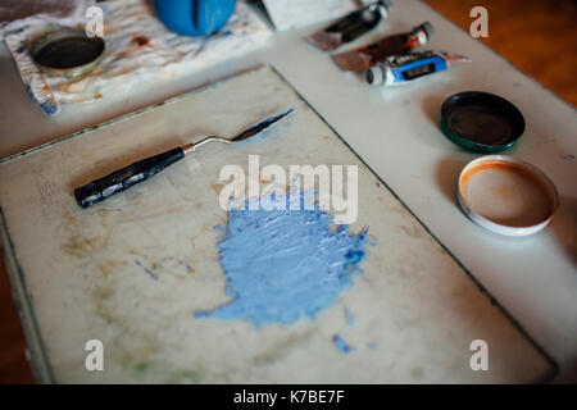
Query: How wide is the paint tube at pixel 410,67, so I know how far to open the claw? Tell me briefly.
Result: It measures about 26 mm.
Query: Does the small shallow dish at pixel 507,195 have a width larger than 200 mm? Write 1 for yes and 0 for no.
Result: 0
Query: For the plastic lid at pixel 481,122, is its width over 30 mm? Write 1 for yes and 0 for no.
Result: 1
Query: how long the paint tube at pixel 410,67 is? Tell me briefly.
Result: Probably 105 mm.
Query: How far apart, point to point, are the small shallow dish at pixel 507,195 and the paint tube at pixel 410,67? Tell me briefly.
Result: About 170 mm, straight-line.
